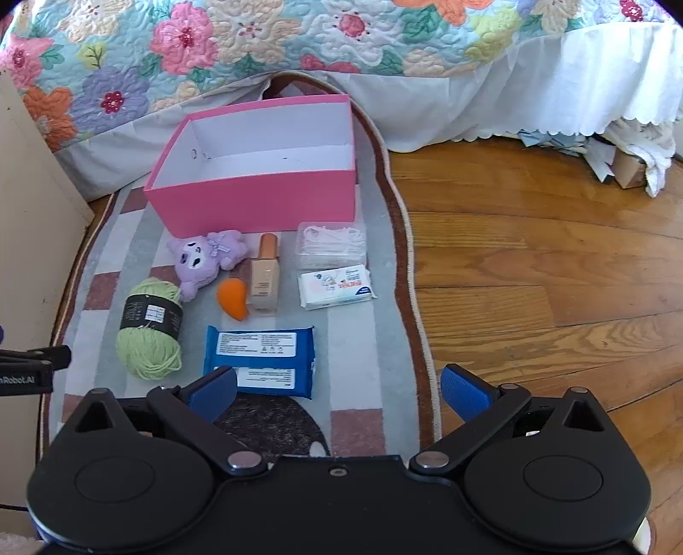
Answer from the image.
What's the as-the-crow-flies distance from the white tissue pack at <335, 286> to the blue wipes pack at <260, 356> (centimeters)? Answer in JSON.
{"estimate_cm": 12.0}
distance camera the rug at <384, 363>
Answer in centimeters. Answer in JSON.
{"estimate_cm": 35.4}
What is the depth value of the white tissue pack at <335, 286> (centimeters)? Answer in JSON.
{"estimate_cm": 37.8}
What's the range from the camera to the blue wipes pack at <260, 356> (centimeters)? Answer in JSON.
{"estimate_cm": 34.2}
